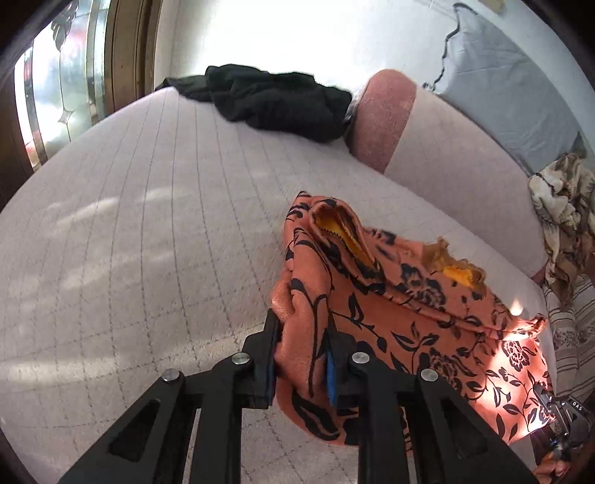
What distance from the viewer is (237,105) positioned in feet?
1.136

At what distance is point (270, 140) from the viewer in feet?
1.127

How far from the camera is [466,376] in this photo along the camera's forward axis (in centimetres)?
15.9

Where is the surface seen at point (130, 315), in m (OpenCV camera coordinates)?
(-0.129, 0.047, 0.138)

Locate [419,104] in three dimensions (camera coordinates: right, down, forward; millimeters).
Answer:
(264, -326, 363)

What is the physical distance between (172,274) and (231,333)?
0.071m

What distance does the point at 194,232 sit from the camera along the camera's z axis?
202mm

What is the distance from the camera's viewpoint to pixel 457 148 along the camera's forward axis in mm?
370

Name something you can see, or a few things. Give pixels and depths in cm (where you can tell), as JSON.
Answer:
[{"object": "pale quilted bed", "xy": [148, 230], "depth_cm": 18.7}, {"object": "patterned blanket", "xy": [562, 223]}, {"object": "window", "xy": [55, 93]}, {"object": "grey pillow", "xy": [510, 89]}, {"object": "pink bolster", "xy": [383, 115], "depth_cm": 39.1}]

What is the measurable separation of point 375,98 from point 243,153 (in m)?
0.327

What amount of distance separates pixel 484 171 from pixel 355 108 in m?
0.338

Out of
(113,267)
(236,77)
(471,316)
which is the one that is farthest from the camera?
(236,77)

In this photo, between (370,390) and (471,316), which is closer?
(370,390)

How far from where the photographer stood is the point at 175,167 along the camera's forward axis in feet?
0.820

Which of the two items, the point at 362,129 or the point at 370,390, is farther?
the point at 362,129

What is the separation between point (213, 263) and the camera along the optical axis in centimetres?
18.9

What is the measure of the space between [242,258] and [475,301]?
0.270 m

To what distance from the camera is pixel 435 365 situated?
158 millimetres
